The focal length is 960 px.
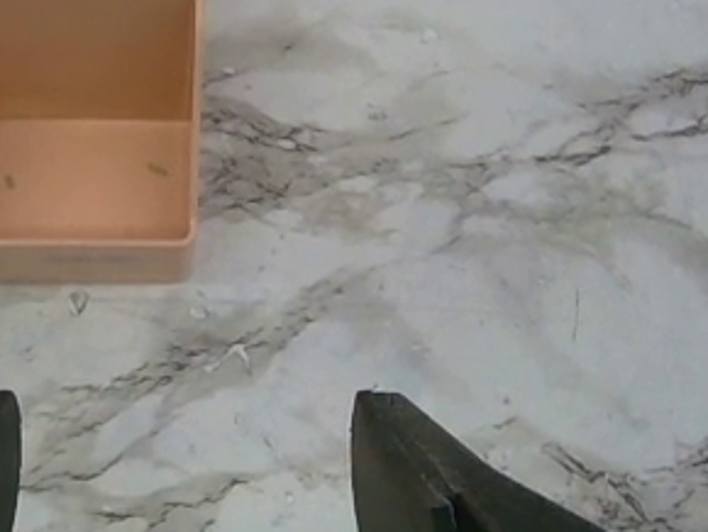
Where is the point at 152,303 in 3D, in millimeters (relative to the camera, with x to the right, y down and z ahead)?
(-70, 13, 327)

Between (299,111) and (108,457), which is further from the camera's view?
(299,111)

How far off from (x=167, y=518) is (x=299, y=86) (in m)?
0.16

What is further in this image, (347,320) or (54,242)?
(347,320)

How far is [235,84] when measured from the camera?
0.36 meters

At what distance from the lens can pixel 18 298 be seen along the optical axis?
12.51 inches

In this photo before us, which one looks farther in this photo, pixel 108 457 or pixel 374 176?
pixel 374 176

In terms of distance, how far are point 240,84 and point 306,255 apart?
0.230 ft

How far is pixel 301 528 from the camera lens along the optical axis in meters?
0.32

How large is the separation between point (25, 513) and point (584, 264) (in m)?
0.22

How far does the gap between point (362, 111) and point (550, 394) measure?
12.3cm

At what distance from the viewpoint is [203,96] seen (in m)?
0.35

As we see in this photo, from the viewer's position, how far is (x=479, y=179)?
366 millimetres

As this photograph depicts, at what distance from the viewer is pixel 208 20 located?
0.36 metres

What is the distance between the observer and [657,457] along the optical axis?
34.8 cm

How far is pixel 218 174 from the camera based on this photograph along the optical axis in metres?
0.35

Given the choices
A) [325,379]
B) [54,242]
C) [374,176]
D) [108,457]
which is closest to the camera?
[54,242]

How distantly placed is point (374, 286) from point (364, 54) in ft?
0.30

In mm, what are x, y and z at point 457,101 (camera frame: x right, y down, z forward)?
(38, -62, 374)

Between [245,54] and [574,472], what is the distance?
19.1 centimetres

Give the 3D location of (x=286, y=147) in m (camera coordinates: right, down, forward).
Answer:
(-0.025, -0.043, 0.354)

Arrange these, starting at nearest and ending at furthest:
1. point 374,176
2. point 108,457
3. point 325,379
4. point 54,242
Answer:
1. point 54,242
2. point 108,457
3. point 325,379
4. point 374,176

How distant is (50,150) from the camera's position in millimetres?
333
